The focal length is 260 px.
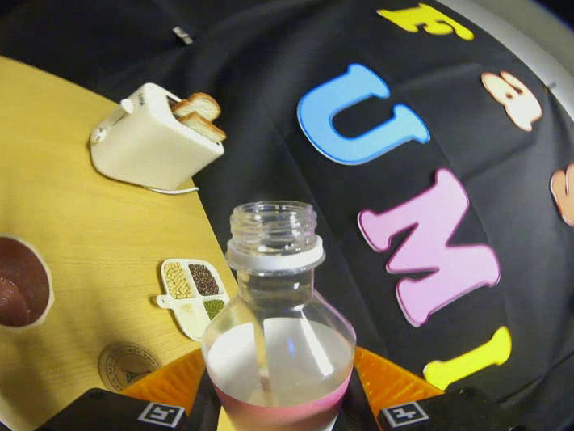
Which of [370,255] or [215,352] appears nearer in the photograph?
[215,352]

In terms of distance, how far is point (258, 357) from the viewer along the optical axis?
0.079m

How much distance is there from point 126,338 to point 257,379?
267mm

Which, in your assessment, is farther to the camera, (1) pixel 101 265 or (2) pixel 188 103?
(2) pixel 188 103

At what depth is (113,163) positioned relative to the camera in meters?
0.356

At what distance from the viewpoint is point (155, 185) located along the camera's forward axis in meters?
0.471

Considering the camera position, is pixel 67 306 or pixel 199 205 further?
pixel 199 205

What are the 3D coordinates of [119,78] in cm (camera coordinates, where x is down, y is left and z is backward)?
(-64.7, 66.2, -76.0)

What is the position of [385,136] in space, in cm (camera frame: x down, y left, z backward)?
(-23.7, -25.1, -62.2)

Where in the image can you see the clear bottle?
(279, 331)

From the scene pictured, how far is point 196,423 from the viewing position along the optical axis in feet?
0.191

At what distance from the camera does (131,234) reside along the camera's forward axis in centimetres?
37.0

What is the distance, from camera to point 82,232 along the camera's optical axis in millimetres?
279

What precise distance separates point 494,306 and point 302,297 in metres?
0.741

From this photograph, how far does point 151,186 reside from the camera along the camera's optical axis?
0.468 meters

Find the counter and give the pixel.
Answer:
(29, 177)

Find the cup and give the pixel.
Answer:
[7,282]

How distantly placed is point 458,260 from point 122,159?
0.751m

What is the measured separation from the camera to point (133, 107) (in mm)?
327

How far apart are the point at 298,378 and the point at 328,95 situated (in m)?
0.752
